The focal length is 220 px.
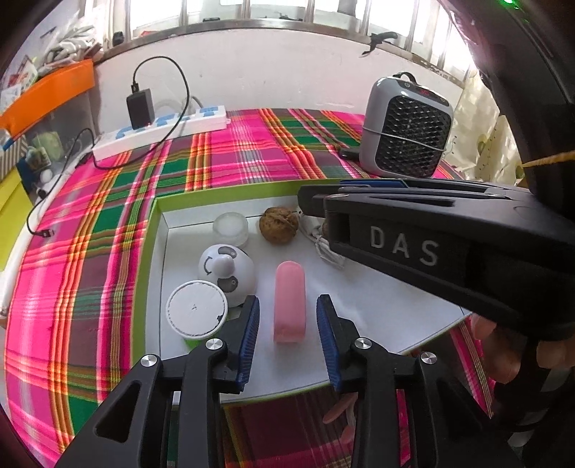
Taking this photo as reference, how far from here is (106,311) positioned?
121 millimetres

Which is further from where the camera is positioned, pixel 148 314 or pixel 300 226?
pixel 300 226

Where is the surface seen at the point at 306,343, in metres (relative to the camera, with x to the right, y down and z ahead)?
(0.012, 0.061, 0.128)

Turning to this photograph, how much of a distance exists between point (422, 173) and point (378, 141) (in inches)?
3.13

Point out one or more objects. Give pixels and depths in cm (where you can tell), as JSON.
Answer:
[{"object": "clear jar", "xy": [230, 227]}, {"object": "pink block", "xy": [289, 300], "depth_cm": 12.0}, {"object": "walnut", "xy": [279, 225], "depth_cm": 16.2}, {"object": "white round lid", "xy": [197, 309], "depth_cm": 10.2}, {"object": "panda-faced ball", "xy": [226, 271], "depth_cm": 13.1}]

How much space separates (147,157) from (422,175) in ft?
1.266

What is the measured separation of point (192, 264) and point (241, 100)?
43.5 cm

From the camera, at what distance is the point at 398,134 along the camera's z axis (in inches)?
8.10

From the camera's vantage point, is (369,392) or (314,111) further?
(314,111)

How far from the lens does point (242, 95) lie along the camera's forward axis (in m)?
0.412

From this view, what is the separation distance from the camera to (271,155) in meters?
0.269

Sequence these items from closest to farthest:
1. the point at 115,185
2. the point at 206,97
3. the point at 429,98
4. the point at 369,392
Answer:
the point at 369,392 < the point at 429,98 < the point at 115,185 < the point at 206,97

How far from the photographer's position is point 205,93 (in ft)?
1.274

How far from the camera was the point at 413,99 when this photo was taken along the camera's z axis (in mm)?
173

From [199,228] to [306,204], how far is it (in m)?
0.101

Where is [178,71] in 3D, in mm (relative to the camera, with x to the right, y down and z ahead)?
(-238, -379, 330)

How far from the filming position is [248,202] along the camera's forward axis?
0.177 meters

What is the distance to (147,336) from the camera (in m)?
0.099
